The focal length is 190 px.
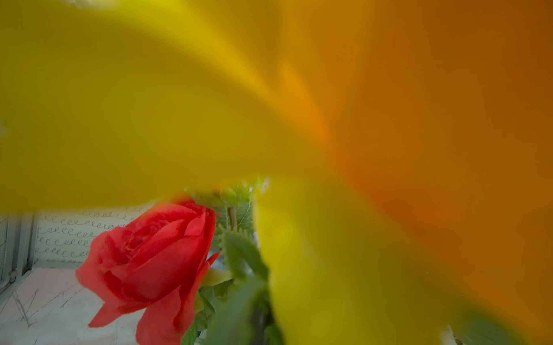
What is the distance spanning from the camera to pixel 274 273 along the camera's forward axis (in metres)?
0.076

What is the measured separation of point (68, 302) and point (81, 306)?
0.088 ft

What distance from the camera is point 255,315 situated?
6.6cm

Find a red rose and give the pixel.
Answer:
[150, 262]

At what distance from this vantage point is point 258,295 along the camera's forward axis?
7.4 centimetres

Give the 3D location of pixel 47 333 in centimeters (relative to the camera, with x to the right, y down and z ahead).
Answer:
(-40.4, 28.1, 34.8)

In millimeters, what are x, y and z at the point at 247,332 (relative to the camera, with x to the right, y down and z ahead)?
(-8, 48, 60)

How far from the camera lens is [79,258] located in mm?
499

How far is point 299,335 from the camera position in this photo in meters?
0.059

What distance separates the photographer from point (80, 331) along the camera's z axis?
36.6 cm

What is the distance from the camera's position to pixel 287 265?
0.074 metres

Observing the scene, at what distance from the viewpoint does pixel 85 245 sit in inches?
19.50
